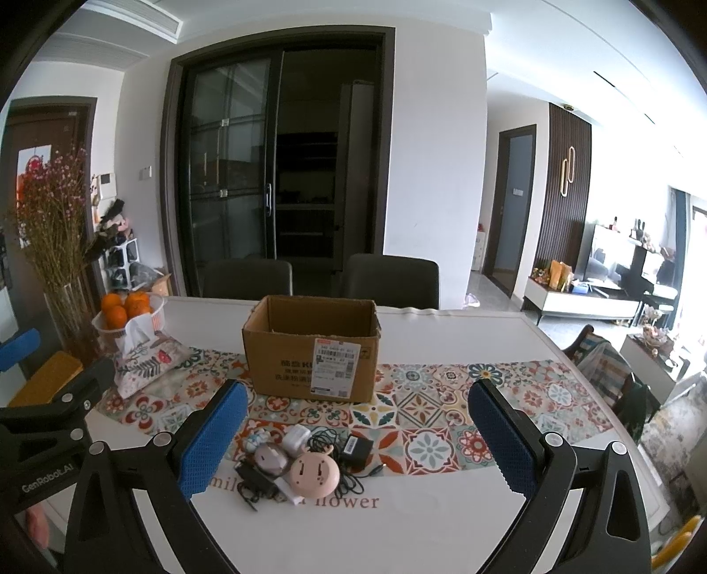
<question>Can you tell how far the tissue pouch at (145, 363) is from the camera?
A) 22.6 cm B) 45.9 cm C) 93.1 cm</question>
<answer>B</answer>
<question>What's the straight distance from the table at (442, 507) over to the grey oval case at (269, 456)?
A) 8.5 cm B) 26.9 cm C) 48.0 cm D) 15.1 cm</question>
<answer>B</answer>
<question>Which is the more faraway one, the open cardboard box at (311, 350) or the white charger at (295, 436)?
A) the open cardboard box B) the white charger</question>
<answer>A</answer>
